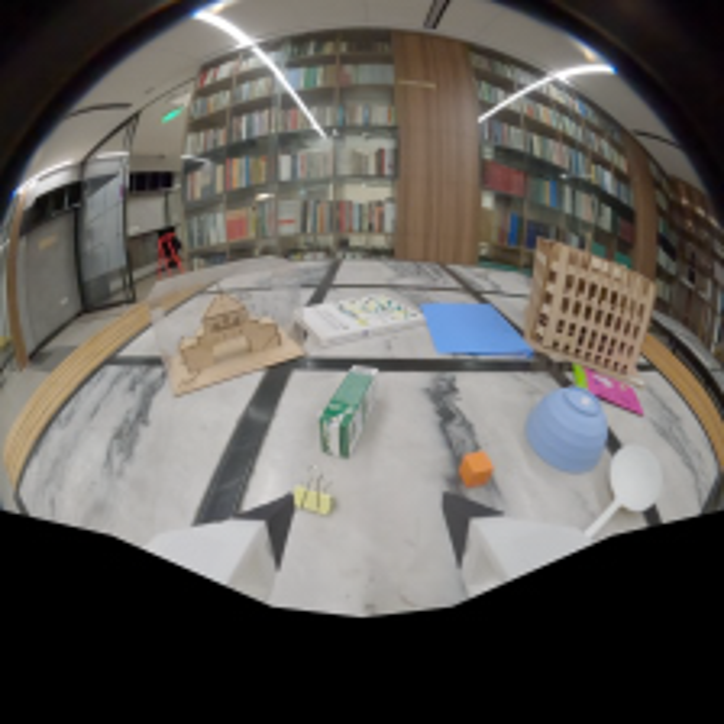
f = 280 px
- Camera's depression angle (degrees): 30 deg
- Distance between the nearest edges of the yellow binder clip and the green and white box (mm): 31 millimeters
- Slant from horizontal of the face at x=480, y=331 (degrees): 2 deg
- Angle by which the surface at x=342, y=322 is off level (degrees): 3 deg
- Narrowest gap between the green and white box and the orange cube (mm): 127 millimeters
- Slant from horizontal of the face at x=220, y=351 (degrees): 90 deg
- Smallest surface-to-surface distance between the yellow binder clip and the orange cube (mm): 149 millimeters
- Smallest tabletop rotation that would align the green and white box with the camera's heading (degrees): 17 deg
